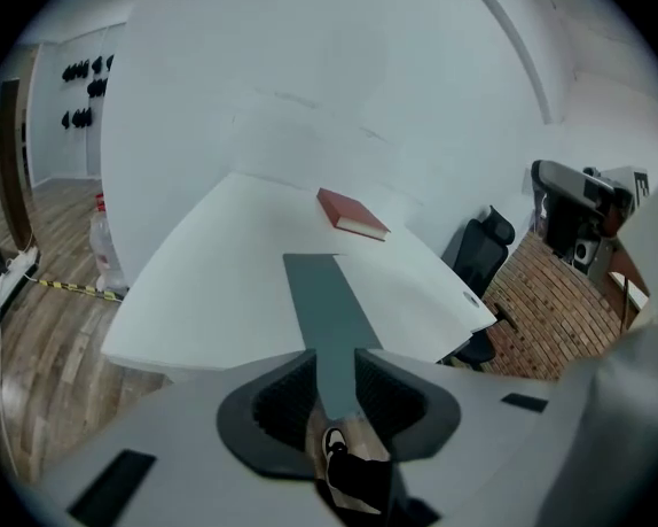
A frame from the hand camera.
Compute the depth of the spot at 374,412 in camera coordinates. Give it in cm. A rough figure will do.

It's 8 cm away.

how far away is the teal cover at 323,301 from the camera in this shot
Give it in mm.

Roughly 205 mm.

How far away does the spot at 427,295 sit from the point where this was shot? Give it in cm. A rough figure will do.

Its depth is about 31 cm.

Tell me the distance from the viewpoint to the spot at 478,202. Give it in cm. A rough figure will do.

The depth is 84 cm.

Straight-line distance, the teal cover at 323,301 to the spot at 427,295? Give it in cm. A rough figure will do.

Just about 23 cm.

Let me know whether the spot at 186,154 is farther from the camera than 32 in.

no

